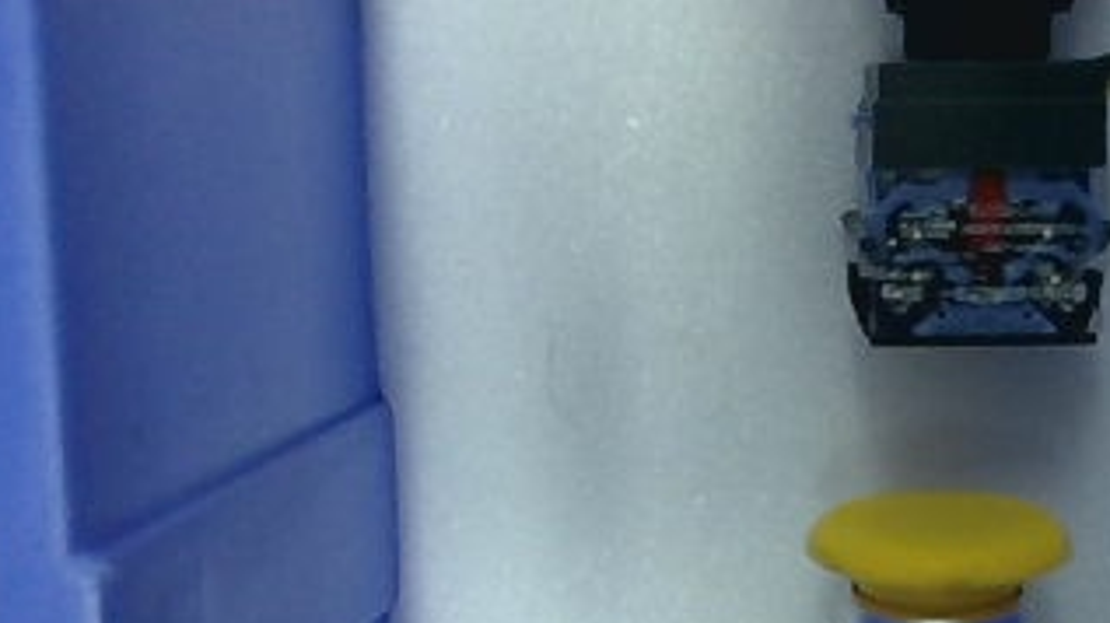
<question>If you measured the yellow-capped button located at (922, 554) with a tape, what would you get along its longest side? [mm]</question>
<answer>It comes to about 39 millimeters.</answer>
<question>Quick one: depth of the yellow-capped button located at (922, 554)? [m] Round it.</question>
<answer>Around 0.24 meters.</answer>
